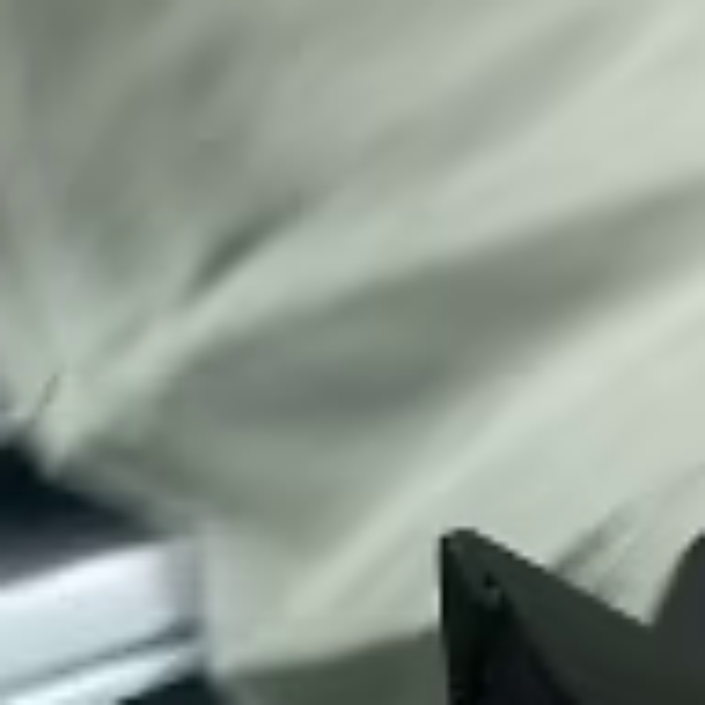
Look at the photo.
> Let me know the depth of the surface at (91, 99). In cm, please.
20.2 centimetres
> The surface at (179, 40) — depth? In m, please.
0.204 metres
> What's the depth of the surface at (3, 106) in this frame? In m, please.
0.193 metres
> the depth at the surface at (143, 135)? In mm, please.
212 millimetres
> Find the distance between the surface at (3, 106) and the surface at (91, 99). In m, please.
0.012 metres
